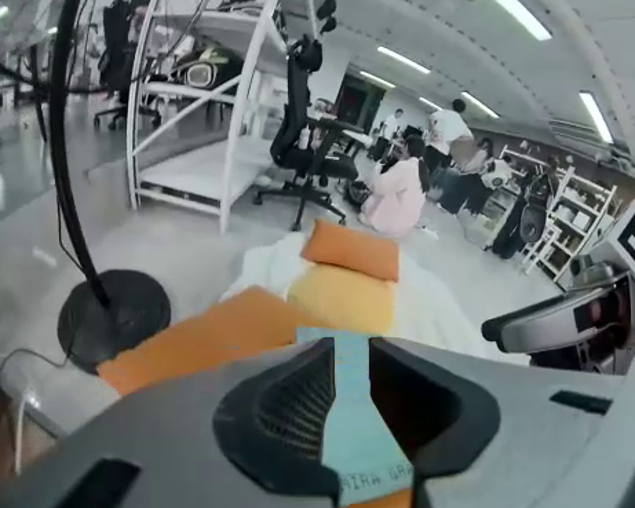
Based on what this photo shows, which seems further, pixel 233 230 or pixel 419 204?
pixel 419 204

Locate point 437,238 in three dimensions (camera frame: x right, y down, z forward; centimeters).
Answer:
(133.5, -15.7, 208.3)

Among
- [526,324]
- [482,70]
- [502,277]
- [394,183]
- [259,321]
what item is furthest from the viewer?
[482,70]

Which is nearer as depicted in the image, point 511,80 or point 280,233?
point 280,233

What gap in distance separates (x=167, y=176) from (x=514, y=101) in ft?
19.811

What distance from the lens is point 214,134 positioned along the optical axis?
1.811m

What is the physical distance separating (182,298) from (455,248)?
95.86 inches

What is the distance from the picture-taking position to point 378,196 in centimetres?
160.4

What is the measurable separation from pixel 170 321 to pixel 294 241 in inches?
21.25

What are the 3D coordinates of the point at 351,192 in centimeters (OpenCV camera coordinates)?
(34.1, -63.2, 203.3)

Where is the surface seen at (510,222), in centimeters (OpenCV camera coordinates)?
(272.5, -41.4, 218.9)

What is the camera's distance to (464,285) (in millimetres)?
1460

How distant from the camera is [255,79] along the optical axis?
2.125 meters

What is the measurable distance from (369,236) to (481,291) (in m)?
1.399

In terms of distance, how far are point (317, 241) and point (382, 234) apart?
3.589 feet

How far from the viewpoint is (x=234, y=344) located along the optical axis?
1.253 ft

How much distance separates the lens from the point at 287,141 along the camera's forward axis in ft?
3.891

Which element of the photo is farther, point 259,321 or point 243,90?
point 243,90

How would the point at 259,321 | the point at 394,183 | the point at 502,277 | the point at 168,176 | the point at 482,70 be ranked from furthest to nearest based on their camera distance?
1. the point at 482,70
2. the point at 502,277
3. the point at 394,183
4. the point at 168,176
5. the point at 259,321

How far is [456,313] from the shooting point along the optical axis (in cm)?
72.2

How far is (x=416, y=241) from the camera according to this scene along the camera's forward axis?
6.061 ft

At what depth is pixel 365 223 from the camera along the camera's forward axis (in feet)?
5.707

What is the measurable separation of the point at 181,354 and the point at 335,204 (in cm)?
176.1
